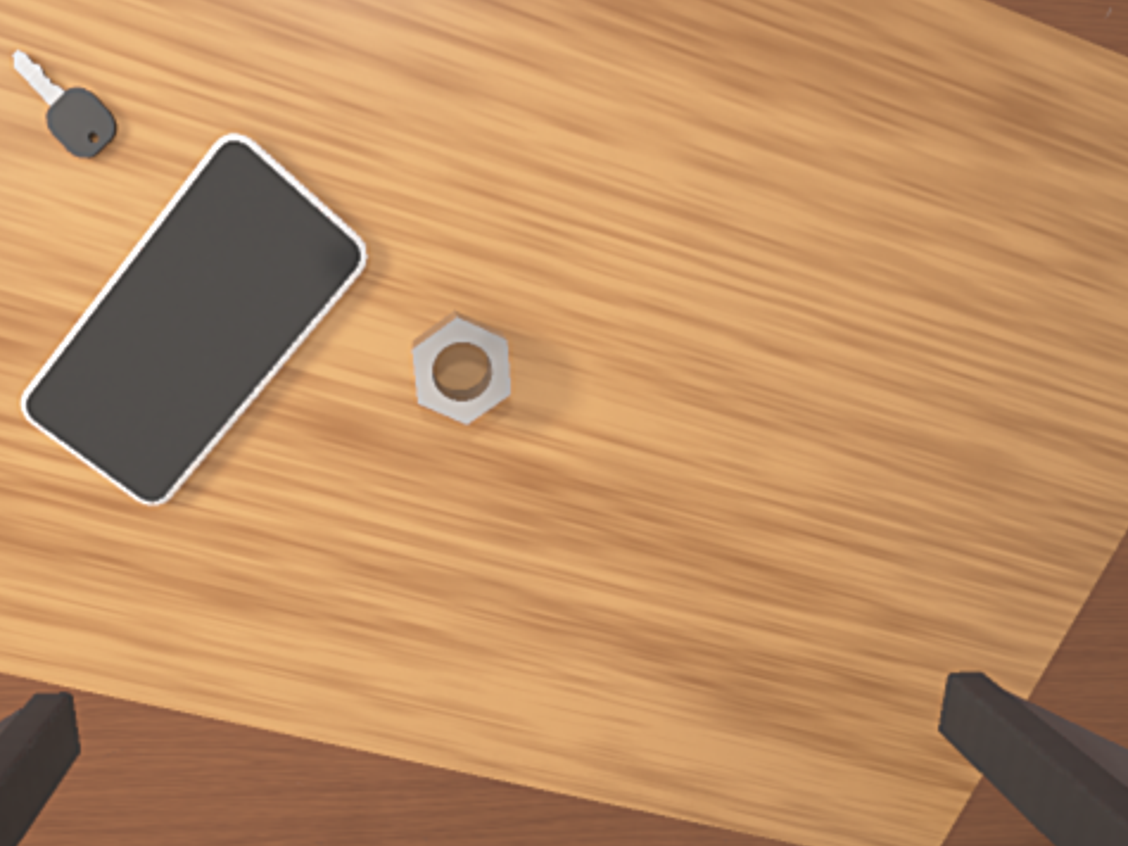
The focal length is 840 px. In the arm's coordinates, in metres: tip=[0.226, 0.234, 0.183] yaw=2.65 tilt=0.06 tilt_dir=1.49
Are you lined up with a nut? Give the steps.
Nut: at (471, 395)
Where the gripper would land: (441, 340)
Error right in the picture ≈ 0.012 m
Error up in the picture ≈ -0.021 m
Picture right, in the arm's axes = (cos(yaw), sin(yaw)) = (cos(2.65), sin(2.65)) = (-0.882, 0.472)
Picture up, in the arm's axes = (-sin(yaw), cos(yaw)) = (-0.472, -0.882)
Move = error right × picture right + error up × picture up = 0.012 × (-0.882, 0.472) + (-0.021) × (-0.472, -0.882) = (-0.001, 0.024) m
Goal = tip + move = (0.226, 0.234) + (-0.001, 0.024) = (0.225, 0.258) m
Length of the move = √((-0.001)² + 0.024²) = 0.024 m
Lined up (within 0.02 m)? 0.024 ≥ 0.02, so no
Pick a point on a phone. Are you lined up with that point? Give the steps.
Phone: at (195, 322)
Where the gripper would land: (441, 340)
Error right in the picture ≈ -0.100 m
Error up in the picture ≈ 0.010 m
Picture right, in the arm's axes = (cos(yaw), sin(yaw)) = (cos(2.65), sin(2.65)) = (-0.882, 0.472)
Picture up, in the arm's axes = (-sin(yaw), cos(yaw)) = (-0.472, -0.882)
Move = error right × picture right + error up × picture up = -0.100 × (-0.882, 0.472) + 0.010 × (-0.472, -0.882) = (0.083, -0.056) m
Goal = tip + move = (0.226, 0.234) + (0.083, -0.056) = (0.309, 0.178) m
Length of the move = √(0.083² + (-0.056)²) = 0.100 m
Lined up (within 0.02 m)? 0.100 ≥ 0.02, so no
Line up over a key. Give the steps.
Key: at (70, 112)
Where the gripper would land: (441, 340)
Error right in the picture ≈ -0.140 m
Error up in the picture ≈ 0.088 m
Picture right, in the arm's axes = (cos(yaw), sin(yaw)) = (cos(2.65), sin(2.65)) = (-0.882, 0.472)
Picture up, in the arm's axes = (-sin(yaw), cos(yaw)) = (-0.472, -0.882)
Move = error right × picture right + error up × picture up = -0.140 × (-0.882, 0.472) + 0.088 × (-0.472, -0.882) = (0.082, -0.144) m
Goal = tip + move = (0.226, 0.234) + (0.082, -0.144) = (0.308, 0.090) m
Length of the move = √(0.082² + (-0.144)²) = 0.166 m
Lined up to begin with (within 0.02 m)? 0.166 ≥ 0.02, so no
